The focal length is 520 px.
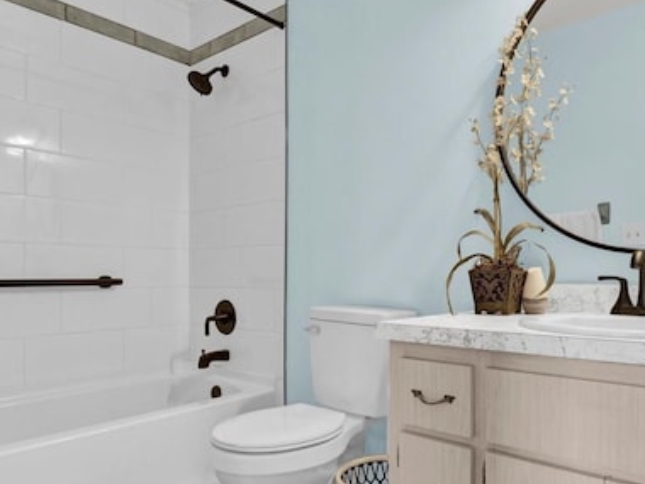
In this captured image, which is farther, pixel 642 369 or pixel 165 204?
pixel 165 204

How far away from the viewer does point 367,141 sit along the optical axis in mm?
2043

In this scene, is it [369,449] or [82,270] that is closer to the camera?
[369,449]

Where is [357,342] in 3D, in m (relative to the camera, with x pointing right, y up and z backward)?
(0.13, -0.35, -1.81)

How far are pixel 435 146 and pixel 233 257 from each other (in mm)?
1272

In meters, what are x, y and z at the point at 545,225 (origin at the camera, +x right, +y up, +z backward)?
(0.67, 0.05, -1.49)

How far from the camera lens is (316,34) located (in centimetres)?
231

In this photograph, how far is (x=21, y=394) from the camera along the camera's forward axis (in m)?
2.29

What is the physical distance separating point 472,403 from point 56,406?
1.91 m

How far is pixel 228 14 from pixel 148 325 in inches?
63.4

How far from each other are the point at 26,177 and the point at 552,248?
7.22ft

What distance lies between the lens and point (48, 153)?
256 centimetres

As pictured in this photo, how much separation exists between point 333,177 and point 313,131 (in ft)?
0.82

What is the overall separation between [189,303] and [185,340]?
0.20m

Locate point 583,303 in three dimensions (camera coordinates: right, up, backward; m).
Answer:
(0.73, -0.17, -1.36)

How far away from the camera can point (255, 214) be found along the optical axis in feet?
8.40

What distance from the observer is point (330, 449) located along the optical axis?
1593 mm

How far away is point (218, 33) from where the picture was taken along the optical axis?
2.89 m

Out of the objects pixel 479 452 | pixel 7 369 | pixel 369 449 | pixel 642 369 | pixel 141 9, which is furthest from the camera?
pixel 141 9

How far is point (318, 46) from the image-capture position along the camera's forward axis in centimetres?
230

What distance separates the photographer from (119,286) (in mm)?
2729

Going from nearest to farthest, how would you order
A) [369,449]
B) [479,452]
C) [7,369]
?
[479,452] < [369,449] < [7,369]
